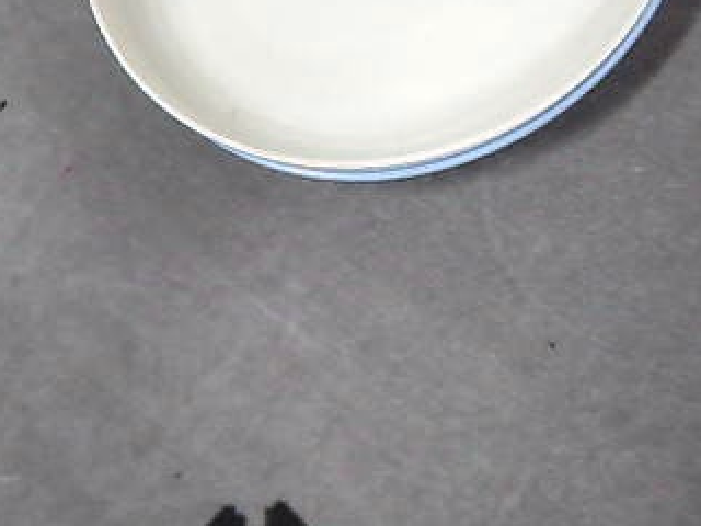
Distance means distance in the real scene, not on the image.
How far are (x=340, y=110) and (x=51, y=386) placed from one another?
14.4cm

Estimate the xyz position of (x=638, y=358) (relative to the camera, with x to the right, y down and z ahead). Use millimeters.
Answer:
(88, 30, 316)

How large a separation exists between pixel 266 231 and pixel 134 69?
73 millimetres

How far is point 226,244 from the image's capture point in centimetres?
35.4

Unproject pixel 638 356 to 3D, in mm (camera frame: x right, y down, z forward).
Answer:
(88, 29, 316)

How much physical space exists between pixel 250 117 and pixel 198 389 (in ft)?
0.32

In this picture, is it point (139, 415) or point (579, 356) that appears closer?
point (579, 356)

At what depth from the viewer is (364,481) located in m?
0.32

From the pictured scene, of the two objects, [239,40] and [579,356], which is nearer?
[579,356]

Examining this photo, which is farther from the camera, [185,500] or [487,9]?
[487,9]

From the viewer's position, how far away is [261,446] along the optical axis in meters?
0.33

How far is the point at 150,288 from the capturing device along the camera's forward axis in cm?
35.4

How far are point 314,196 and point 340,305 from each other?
0.138ft

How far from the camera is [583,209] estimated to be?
0.33 m

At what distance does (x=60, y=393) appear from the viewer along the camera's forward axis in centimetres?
34.8

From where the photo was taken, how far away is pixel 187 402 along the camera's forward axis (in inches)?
13.33

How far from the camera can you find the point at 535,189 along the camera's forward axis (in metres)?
0.34

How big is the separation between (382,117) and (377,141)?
0.01 m

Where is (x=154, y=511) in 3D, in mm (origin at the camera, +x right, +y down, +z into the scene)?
(-67, 85, 329)

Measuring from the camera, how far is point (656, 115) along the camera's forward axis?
1.109 ft

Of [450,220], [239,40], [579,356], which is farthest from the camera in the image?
[239,40]

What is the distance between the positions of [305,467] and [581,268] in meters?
0.11

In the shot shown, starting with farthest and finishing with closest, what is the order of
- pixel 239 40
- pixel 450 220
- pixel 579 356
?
pixel 239 40 > pixel 450 220 > pixel 579 356
